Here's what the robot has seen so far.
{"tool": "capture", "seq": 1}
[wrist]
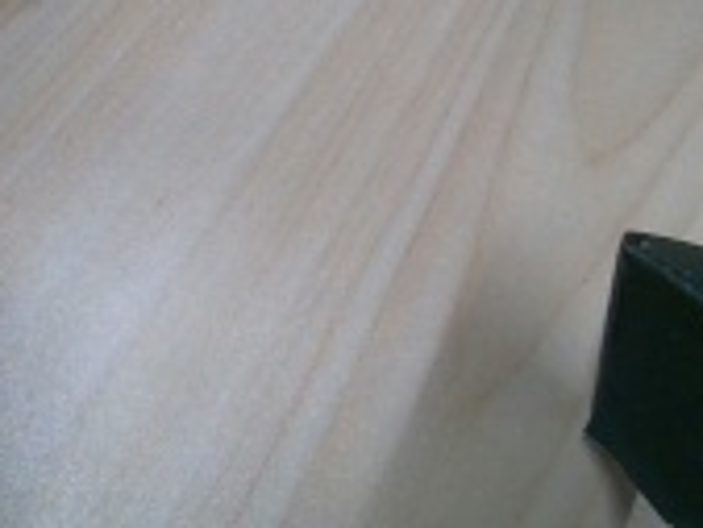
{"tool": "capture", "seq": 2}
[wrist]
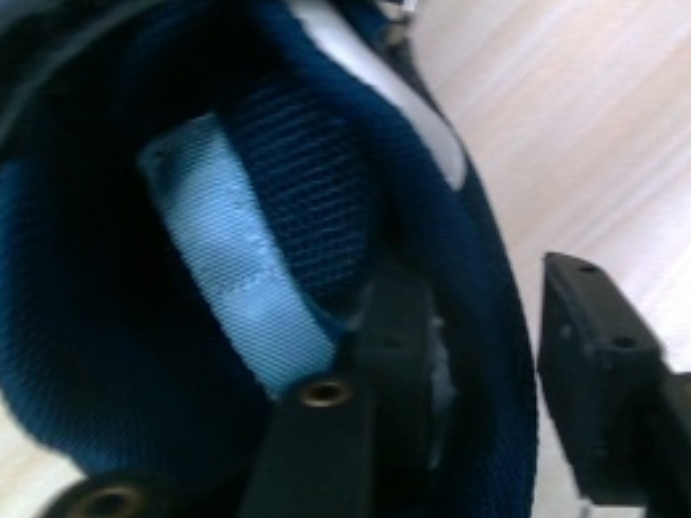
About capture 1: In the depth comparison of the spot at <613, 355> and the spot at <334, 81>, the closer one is the spot at <613, 355>.
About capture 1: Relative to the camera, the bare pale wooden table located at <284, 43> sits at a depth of 128 mm.
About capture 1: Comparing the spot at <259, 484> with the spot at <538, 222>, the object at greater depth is the spot at <538, 222>.
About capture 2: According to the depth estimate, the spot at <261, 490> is 58 mm from the camera.
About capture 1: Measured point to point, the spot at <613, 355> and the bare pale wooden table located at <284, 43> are 63 mm apart.
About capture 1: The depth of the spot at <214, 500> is 98 mm.
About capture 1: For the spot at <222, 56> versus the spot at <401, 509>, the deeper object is the spot at <222, 56>.
